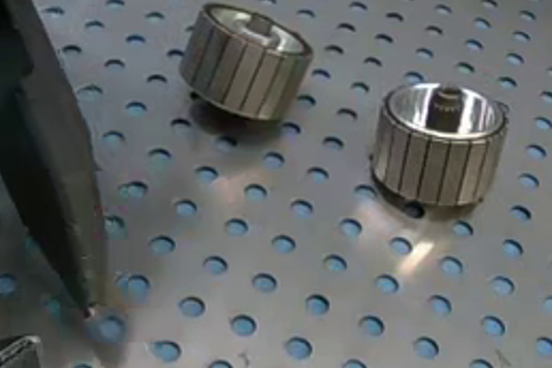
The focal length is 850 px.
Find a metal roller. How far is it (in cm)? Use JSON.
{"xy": [441, 133], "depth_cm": 22.9}
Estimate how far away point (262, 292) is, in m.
0.221
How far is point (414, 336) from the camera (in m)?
0.219
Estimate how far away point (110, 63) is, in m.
0.271
